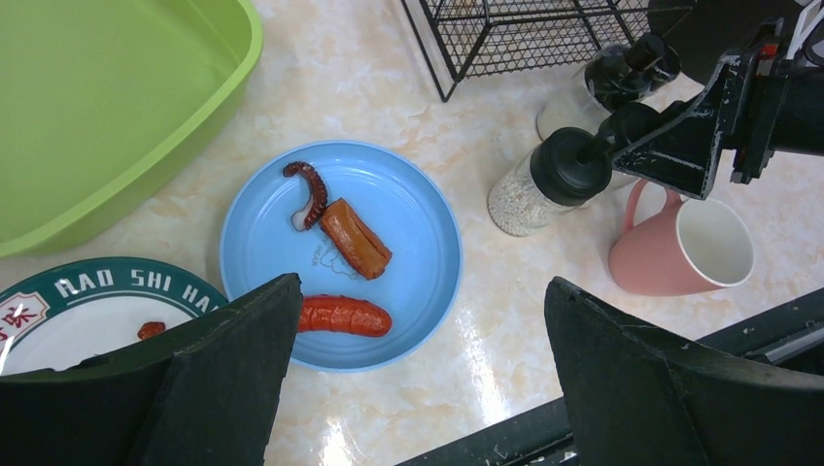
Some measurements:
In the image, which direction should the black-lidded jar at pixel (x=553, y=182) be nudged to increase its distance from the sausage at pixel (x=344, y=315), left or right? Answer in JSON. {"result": "right"}
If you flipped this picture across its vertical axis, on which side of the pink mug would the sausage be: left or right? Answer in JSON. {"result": "right"}
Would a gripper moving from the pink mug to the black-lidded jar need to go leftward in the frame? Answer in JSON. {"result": "yes"}
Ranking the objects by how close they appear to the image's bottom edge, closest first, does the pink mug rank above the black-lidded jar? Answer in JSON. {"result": "yes"}
